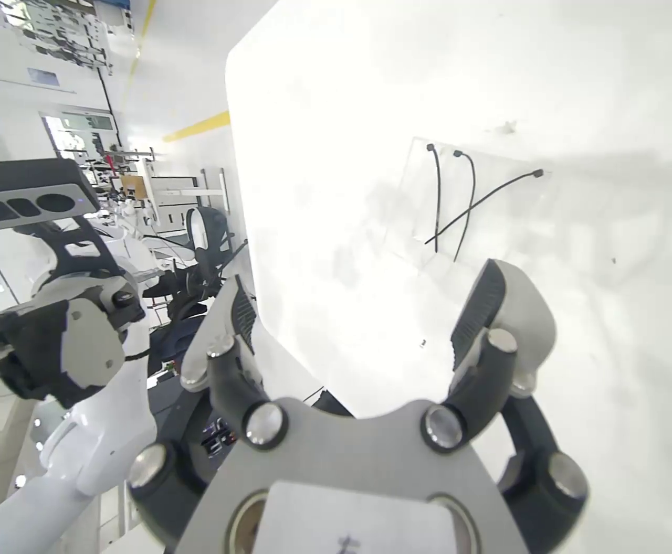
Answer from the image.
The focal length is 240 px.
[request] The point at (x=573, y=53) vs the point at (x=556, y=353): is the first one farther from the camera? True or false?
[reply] False.
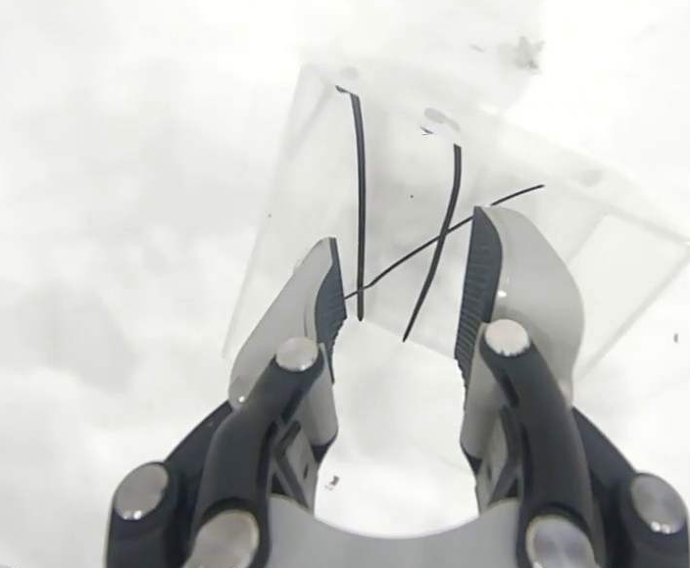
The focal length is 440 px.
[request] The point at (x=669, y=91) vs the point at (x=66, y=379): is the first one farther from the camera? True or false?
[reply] False.
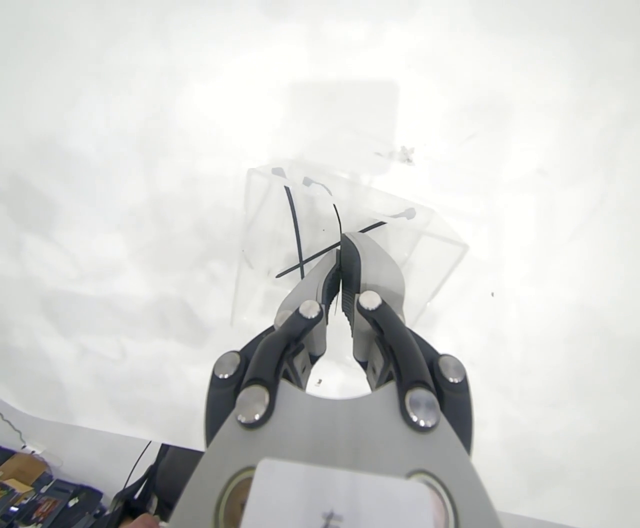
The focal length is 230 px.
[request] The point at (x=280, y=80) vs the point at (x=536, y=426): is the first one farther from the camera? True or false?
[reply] False.
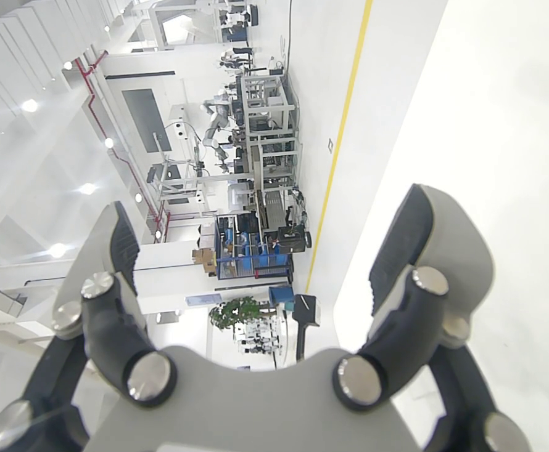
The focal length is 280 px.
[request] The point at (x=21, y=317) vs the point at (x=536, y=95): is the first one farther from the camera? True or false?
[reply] True.
